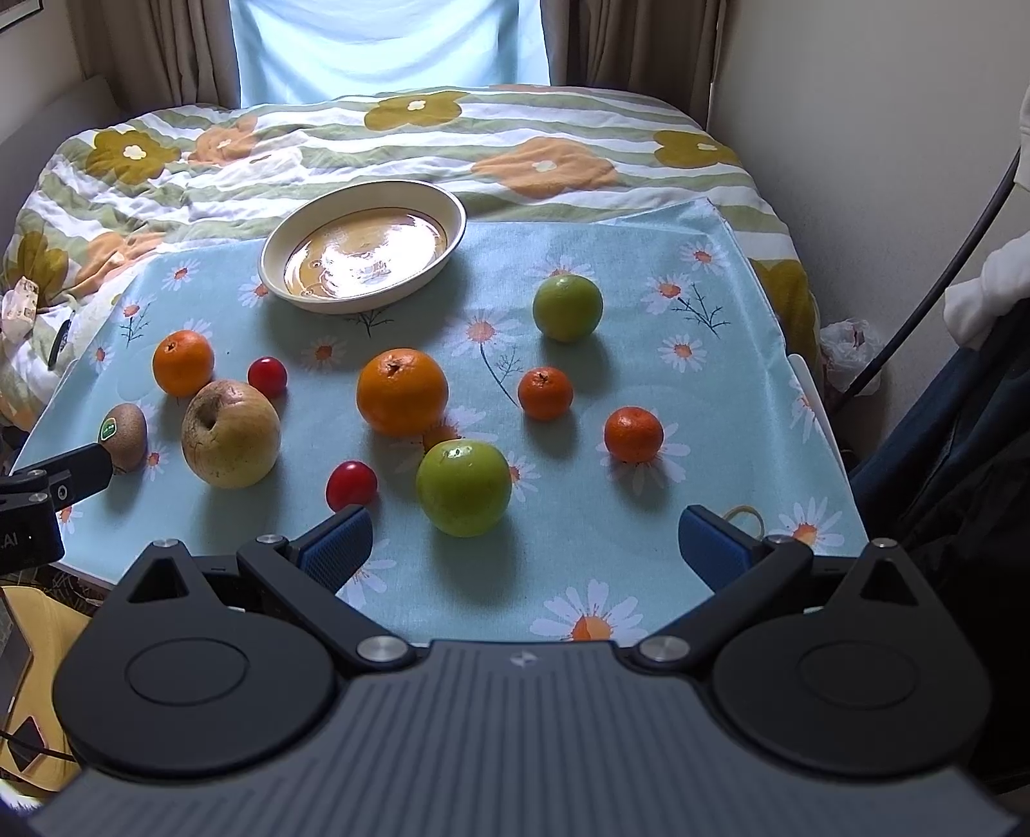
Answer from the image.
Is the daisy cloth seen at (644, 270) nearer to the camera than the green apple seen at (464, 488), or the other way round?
green apple
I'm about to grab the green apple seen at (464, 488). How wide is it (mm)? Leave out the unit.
53
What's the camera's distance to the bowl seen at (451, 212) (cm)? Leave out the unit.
43.3
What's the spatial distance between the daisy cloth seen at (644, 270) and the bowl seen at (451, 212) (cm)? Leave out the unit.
19.0
